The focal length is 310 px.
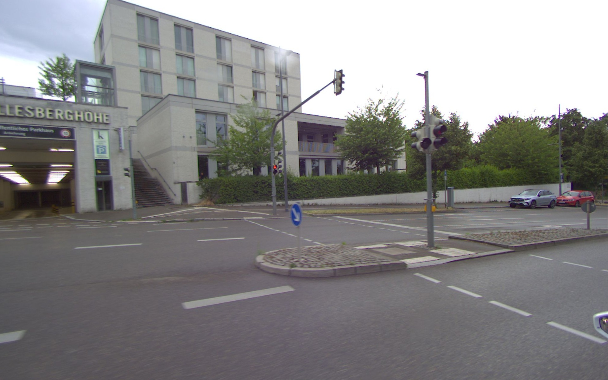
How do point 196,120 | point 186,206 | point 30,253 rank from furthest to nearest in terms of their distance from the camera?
point 196,120 > point 186,206 > point 30,253

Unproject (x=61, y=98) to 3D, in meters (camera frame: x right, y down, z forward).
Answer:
(-16.01, -5.90, 20.39)

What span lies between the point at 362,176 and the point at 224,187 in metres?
12.1

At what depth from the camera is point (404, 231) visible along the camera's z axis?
1053 centimetres

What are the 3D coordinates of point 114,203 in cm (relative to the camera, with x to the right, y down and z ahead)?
(-1369, 78, 2229)

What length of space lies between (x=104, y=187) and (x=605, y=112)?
250ft

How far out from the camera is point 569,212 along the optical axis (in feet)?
67.8

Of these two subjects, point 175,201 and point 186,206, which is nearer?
point 186,206

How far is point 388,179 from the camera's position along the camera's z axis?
95.6 feet

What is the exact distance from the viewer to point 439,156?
918 inches

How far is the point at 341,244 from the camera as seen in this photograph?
23.2 feet

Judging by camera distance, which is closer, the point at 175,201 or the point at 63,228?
the point at 63,228

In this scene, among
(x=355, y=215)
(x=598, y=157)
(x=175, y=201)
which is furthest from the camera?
(x=598, y=157)

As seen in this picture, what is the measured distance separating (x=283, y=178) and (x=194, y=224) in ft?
27.8

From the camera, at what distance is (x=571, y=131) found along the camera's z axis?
47107 millimetres

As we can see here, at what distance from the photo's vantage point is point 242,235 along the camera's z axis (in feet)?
31.3

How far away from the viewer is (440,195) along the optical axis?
32.0 meters

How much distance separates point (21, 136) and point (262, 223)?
18465 millimetres

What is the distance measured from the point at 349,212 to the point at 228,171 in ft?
33.4

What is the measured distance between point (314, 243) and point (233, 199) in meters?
16.7

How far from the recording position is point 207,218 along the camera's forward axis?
15.2 metres

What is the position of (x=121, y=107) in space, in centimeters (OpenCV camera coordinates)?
(-1338, -591, 2261)

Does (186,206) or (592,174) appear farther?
(592,174)
